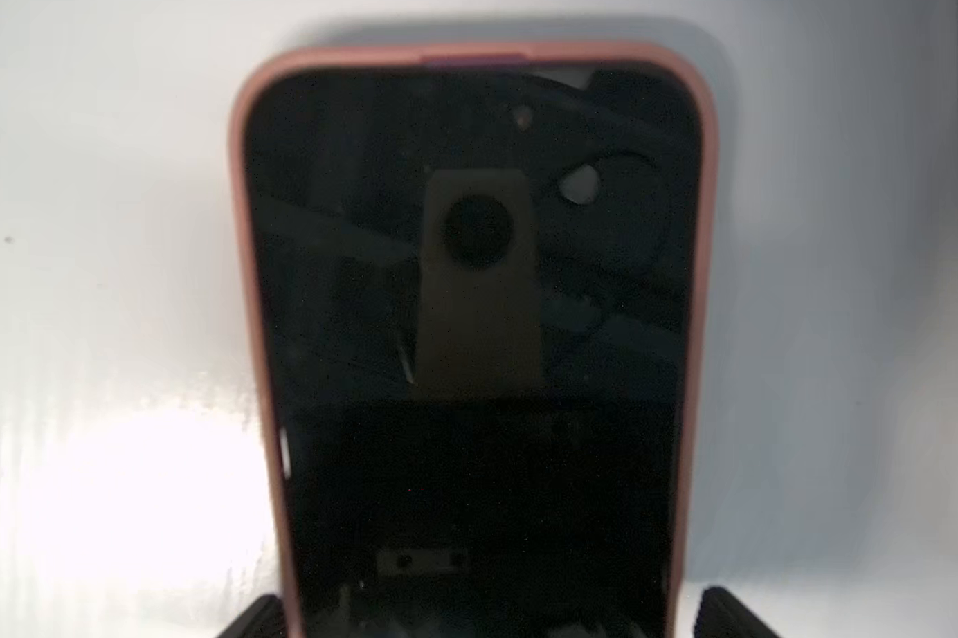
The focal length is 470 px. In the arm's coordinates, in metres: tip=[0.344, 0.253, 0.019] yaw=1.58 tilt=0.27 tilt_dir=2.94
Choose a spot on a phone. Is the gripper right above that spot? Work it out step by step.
Phone: pixel (434, 150)
Where the gripper would land: (482, 609)
Offset right in the image ~ -0.008 m
Offset up in the image ~ 0.081 m
Image right, in the arm's axes = (cos(yaw), sin(yaw)) = (cos(1.58), sin(1.58)) = (-0.009, 1.000)
Image up, in the arm's axes = (-sin(yaw), cos(yaw)) = (-1.000, -0.009)
Move = offset right * image right + offset up * image up = -0.008 * (-0.009, 1.000) + 0.081 * (-1.000, -0.009) = (-0.081, -0.009) m
Goal = tip + move = (0.344, 0.253) + (-0.081, -0.009) = (0.263, 0.244) m
Length of the move = sqrt((-0.081)**2 + (-0.009)**2) = 0.081 m
Lined up (within 0.02 m)? 0.081 >= 0.02, so no
